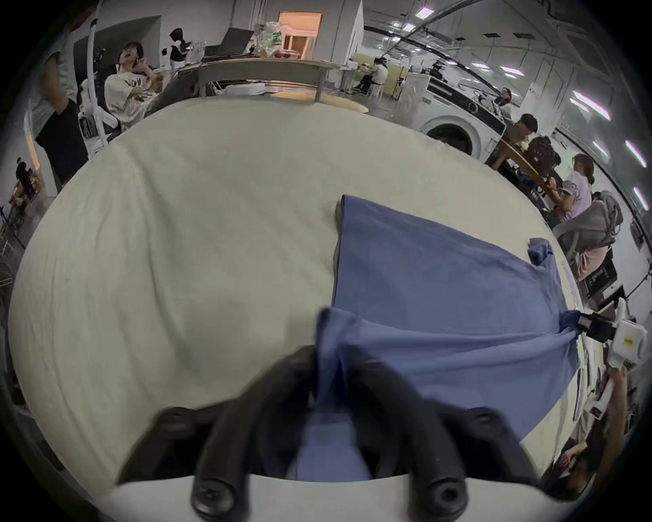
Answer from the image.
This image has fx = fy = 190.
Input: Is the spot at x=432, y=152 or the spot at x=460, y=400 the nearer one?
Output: the spot at x=460, y=400
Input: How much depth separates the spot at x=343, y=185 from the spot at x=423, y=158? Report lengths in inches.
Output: 6.2 in
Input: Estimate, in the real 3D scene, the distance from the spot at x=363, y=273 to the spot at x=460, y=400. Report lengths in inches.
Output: 6.4 in
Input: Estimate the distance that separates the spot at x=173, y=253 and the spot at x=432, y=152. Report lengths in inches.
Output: 26.2 in
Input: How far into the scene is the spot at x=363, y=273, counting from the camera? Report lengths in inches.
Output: 6.9 in
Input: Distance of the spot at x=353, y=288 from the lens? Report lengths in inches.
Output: 6.5 in
